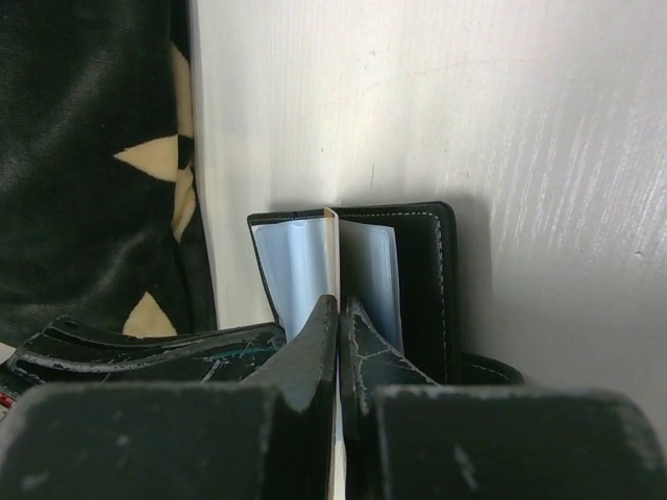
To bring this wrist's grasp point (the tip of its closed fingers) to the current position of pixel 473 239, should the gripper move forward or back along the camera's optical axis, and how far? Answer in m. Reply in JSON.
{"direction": "back", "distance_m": 0.032}

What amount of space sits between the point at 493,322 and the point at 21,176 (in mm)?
356

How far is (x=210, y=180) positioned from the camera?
0.36m

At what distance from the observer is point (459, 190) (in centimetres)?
12.0

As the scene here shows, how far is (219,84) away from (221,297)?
17.5 centimetres

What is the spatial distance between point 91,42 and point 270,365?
12.78 inches

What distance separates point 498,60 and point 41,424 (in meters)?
0.11

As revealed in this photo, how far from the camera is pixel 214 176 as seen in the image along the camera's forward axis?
1.152 feet

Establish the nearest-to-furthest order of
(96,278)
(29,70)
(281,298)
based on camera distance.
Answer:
(281,298) → (29,70) → (96,278)

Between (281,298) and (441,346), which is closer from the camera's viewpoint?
(441,346)

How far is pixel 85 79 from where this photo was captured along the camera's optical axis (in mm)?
322

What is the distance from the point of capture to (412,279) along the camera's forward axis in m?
0.13

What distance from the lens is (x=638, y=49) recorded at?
76 mm

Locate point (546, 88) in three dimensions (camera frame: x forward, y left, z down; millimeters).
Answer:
(93, -45, -34)

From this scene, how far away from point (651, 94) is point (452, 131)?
0.161 feet

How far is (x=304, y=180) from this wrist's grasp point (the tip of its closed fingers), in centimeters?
7.6

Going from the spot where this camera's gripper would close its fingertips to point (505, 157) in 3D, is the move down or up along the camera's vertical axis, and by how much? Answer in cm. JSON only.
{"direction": "up", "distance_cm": 3.9}

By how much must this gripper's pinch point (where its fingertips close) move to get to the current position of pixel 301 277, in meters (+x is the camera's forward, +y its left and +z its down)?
(0.040, 0.015, -0.006)

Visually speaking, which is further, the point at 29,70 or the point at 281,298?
the point at 29,70

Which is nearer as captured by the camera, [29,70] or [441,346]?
[441,346]

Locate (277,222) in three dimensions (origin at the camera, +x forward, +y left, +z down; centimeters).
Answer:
(20.1, 2.5, -1.2)

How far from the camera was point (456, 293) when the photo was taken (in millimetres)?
120

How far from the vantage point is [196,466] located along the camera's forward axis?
31 millimetres

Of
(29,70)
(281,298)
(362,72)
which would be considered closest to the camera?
(362,72)

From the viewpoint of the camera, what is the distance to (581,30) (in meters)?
0.09

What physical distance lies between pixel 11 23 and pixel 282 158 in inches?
8.85

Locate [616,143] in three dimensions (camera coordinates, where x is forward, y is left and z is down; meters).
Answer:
(0.082, -0.052, -0.020)
